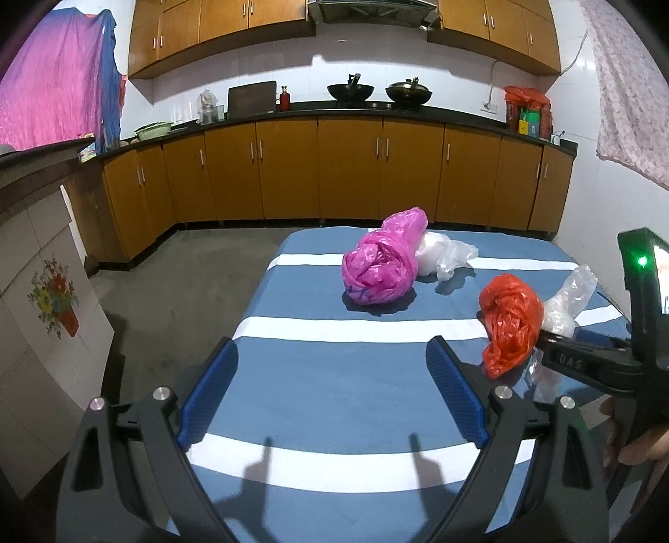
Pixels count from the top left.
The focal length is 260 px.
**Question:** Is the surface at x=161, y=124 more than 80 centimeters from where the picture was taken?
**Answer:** yep

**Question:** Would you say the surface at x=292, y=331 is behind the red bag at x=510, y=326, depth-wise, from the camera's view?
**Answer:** yep

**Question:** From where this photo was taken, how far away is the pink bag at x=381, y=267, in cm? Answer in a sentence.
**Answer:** The pink bag at x=381, y=267 sits 24.4 centimeters from the camera.

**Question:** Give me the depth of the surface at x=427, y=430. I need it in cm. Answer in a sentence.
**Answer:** From where the picture was taken, the surface at x=427, y=430 is about 14.8 centimeters away.

